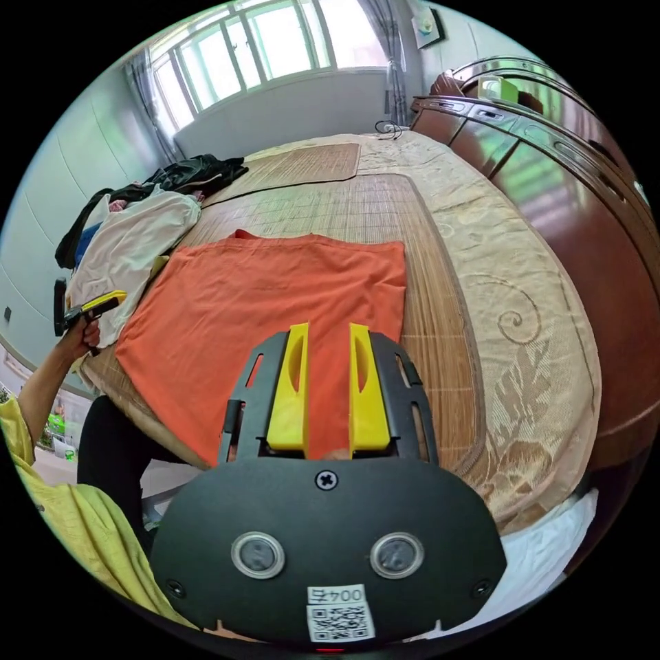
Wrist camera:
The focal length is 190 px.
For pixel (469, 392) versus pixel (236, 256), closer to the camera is pixel (469, 392).
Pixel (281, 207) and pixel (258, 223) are 8.6 centimetres apart.
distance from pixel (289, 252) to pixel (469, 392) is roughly 37.7 centimetres
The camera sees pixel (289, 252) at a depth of 35.5 centimetres.
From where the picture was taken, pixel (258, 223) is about 45.1 centimetres away.
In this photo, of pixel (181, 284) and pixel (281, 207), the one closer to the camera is pixel (181, 284).
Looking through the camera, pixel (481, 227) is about 27.3 centimetres away.
